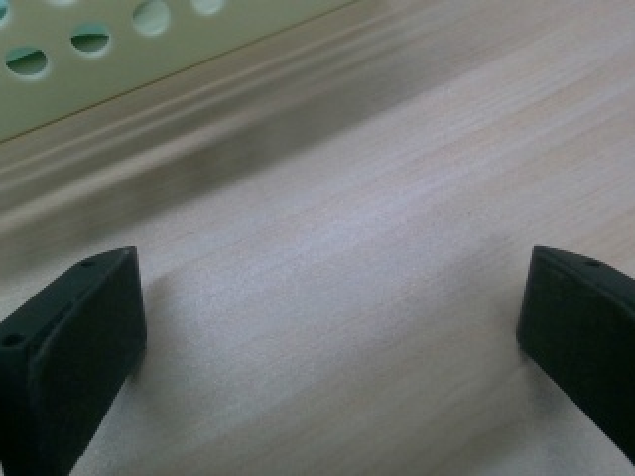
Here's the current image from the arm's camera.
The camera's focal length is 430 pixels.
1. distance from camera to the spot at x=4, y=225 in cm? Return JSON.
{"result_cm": 10.3}
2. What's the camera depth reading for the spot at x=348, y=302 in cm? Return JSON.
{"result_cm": 10.3}
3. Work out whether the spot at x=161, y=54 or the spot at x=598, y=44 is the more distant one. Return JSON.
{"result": "spot at x=598, y=44"}
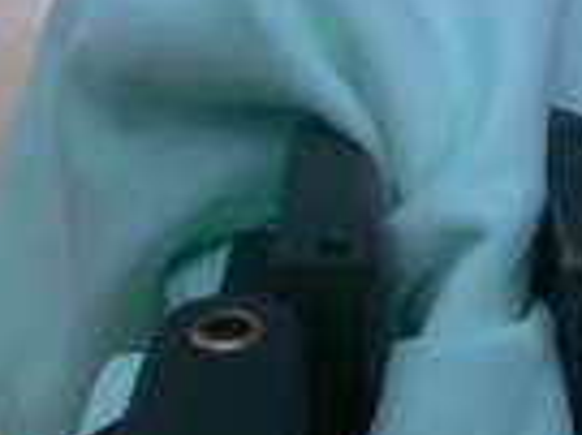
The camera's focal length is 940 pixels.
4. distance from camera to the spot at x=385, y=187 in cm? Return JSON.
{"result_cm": 9.4}
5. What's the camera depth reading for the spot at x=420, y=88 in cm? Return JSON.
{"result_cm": 9.6}
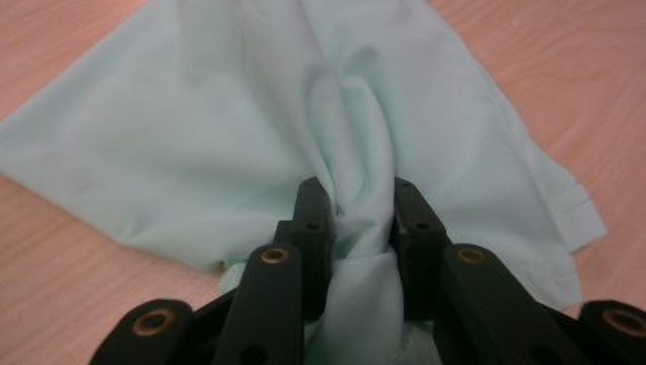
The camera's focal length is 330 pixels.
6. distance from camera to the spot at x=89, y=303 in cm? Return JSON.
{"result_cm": 10.3}
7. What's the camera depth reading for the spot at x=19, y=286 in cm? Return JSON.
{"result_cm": 10.4}
